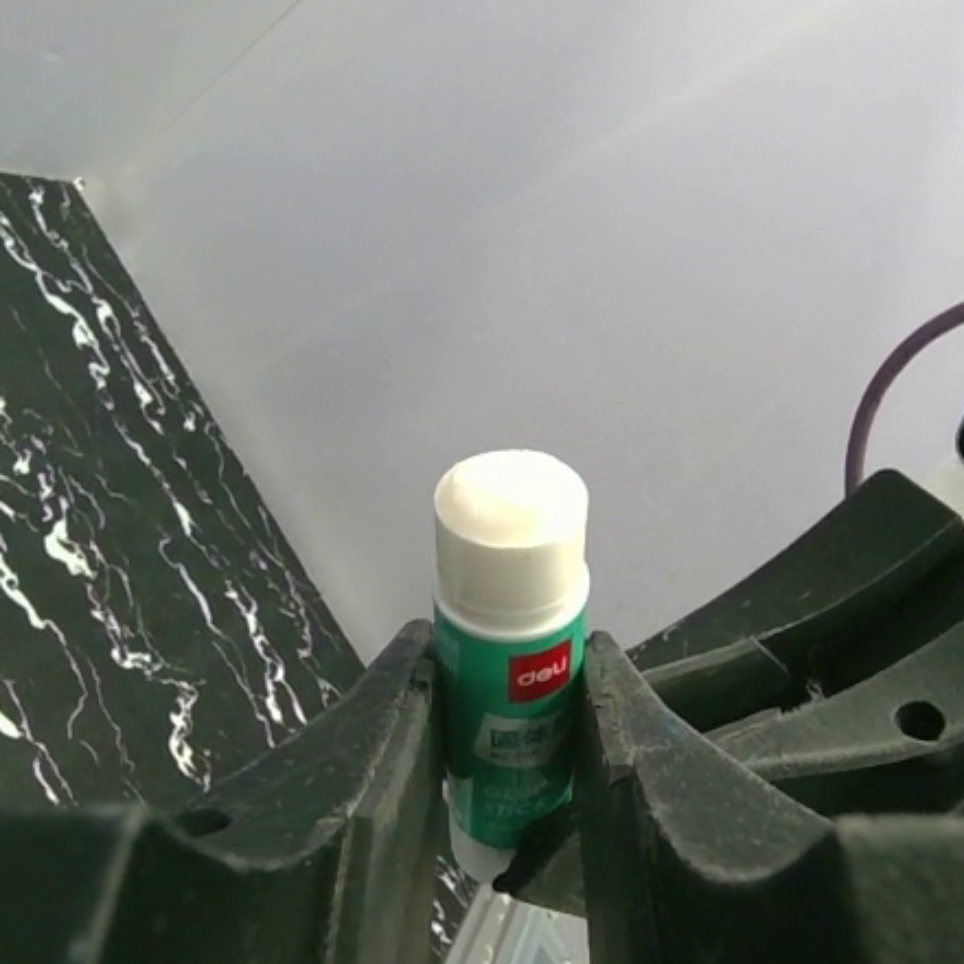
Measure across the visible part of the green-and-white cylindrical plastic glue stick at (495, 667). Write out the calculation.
Real size ~ 1.7 cm
Edge pixels: (441, 667), (579, 667)
Size in the image = 579 - 441 = 138 px
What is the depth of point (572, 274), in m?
0.770
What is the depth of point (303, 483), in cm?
86.5
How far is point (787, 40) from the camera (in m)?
0.693
